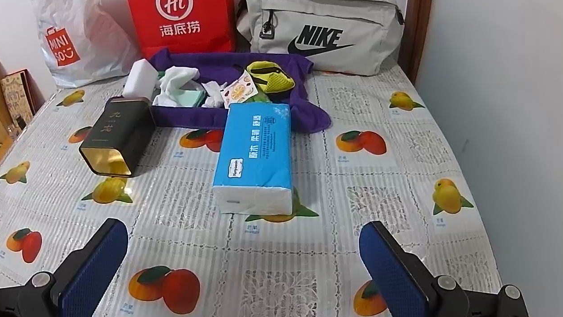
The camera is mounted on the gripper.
The left gripper takes the blue tissue pack and the right gripper takes the Nike bag at (346, 31), both held across their width. Which gripper is closed further, right arm or left arm? Answer in JSON.
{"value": "left arm"}
When sorting by increasing size, is it an error if the Nike bag at (346, 31) comes earlier than the blue tissue pack? Answer in JSON.
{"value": "yes"}
